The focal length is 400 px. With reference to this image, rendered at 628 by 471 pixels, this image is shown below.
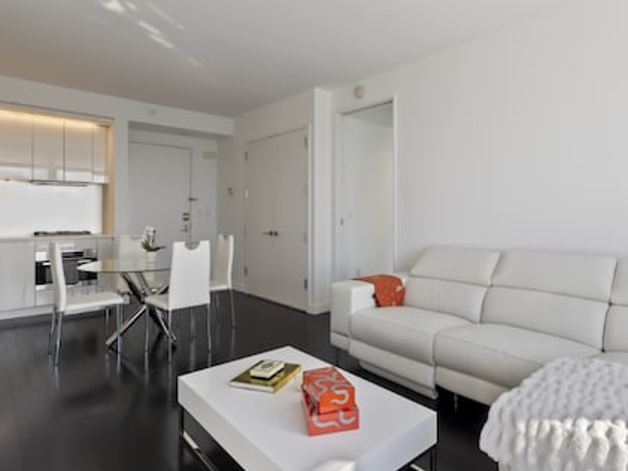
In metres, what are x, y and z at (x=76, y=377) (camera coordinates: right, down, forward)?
(-1.61, 0.98, 3.15)

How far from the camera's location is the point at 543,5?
255 cm

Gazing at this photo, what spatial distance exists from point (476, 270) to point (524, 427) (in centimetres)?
168

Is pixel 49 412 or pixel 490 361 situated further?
pixel 49 412

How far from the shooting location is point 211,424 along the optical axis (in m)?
1.82

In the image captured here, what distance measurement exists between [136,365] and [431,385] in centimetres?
221

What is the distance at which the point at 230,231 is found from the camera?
6491 millimetres

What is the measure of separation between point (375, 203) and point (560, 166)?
274 centimetres

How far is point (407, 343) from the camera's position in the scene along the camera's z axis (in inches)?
99.5

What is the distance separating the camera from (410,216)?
382 centimetres

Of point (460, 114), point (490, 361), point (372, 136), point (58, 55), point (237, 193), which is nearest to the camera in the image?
point (490, 361)

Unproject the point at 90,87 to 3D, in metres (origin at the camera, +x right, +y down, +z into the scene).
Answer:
(-2.52, -1.73, 4.93)

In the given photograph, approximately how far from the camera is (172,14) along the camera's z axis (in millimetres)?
3023

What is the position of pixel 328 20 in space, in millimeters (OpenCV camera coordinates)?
(128, -1647, 2979)

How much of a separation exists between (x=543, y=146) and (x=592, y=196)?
507 mm

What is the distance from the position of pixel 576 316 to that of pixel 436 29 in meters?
2.35

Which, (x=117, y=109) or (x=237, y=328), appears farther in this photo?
(x=117, y=109)

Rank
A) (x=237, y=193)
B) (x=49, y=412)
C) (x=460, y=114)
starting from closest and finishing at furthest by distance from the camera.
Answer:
(x=49, y=412) < (x=460, y=114) < (x=237, y=193)

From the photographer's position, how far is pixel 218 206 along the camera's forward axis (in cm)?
681

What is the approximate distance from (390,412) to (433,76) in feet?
9.74

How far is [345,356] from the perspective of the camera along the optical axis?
3310 millimetres

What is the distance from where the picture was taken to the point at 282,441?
1525 millimetres
